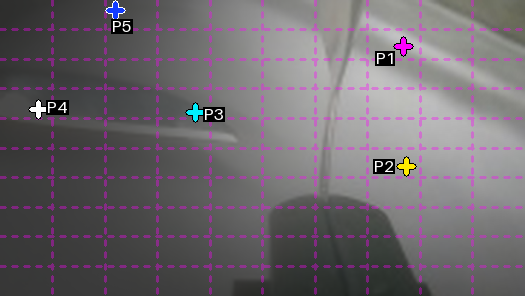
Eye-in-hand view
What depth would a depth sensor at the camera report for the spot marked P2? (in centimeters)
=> 16.1 centimeters
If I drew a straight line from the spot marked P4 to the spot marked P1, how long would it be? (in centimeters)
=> 9.7 centimeters
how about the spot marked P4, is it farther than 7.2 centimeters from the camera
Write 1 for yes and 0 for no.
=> 1
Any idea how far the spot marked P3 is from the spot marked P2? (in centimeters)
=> 5.6 centimeters
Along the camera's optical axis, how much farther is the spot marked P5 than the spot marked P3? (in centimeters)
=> 2.9 centimeters
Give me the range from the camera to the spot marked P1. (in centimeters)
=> 17.3 centimeters
